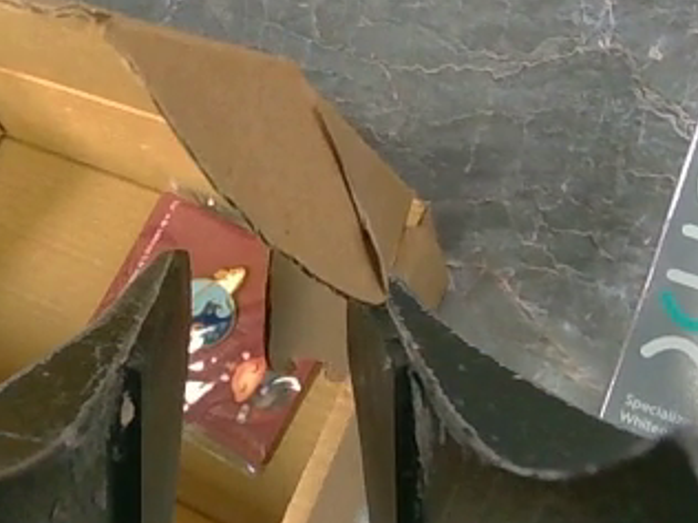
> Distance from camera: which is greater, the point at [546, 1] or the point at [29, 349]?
the point at [29, 349]
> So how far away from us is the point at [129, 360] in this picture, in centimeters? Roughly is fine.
10 cm
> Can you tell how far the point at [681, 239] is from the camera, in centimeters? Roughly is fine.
20 cm
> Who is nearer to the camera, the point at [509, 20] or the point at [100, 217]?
the point at [509, 20]
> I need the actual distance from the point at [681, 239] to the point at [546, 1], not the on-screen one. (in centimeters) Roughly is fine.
9 cm
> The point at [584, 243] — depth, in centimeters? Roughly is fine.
25 cm
